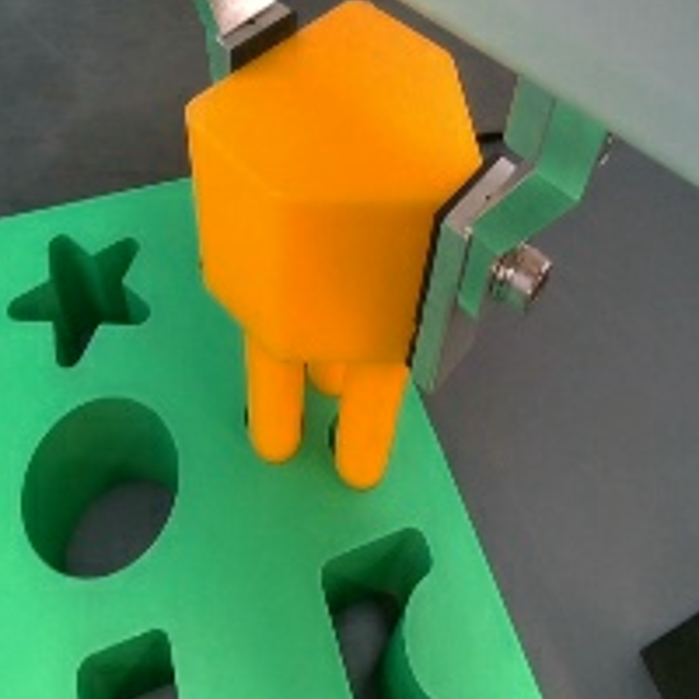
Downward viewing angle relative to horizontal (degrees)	51
